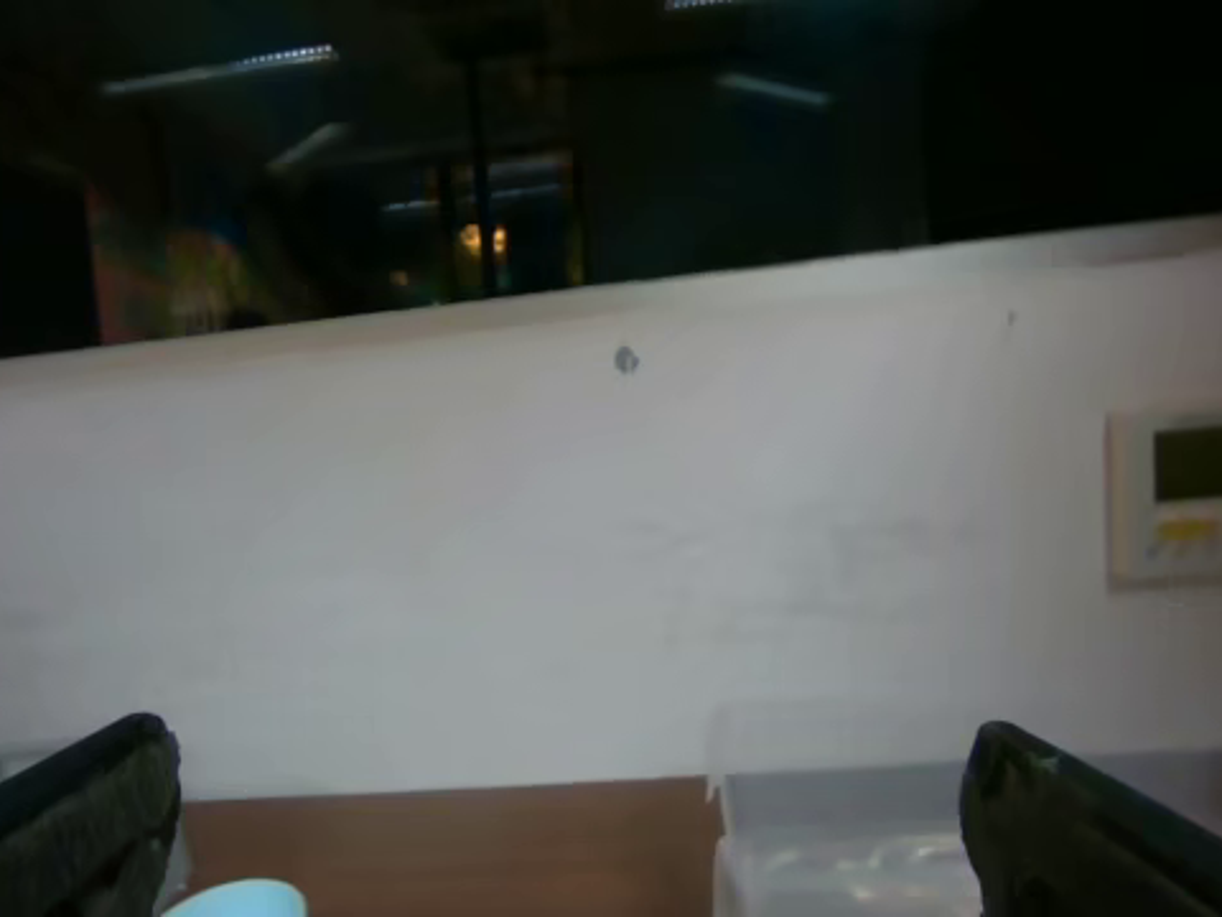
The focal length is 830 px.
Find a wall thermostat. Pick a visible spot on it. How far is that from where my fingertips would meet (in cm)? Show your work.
Where the fingertips would meet: pixel (563, 759), depth: about 9.5 cm
Wall thermostat: pixel (1210, 490), depth: about 57.3 cm
Ahead = object depth - fingertip depth = 57.3 - 9.5 = 47.8 cm
Right of the fingertips: about 45.2 cm
Down from the fingertips: about -1.1 cm
Total distance = sqrt(ahead^2 + right^2 + down^2) = sqrt(47.8^2 + 45.2^2 + (-1.1)^2) = 65.8 cm
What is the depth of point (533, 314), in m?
0.619
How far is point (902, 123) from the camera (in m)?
0.709
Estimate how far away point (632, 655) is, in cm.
64.1
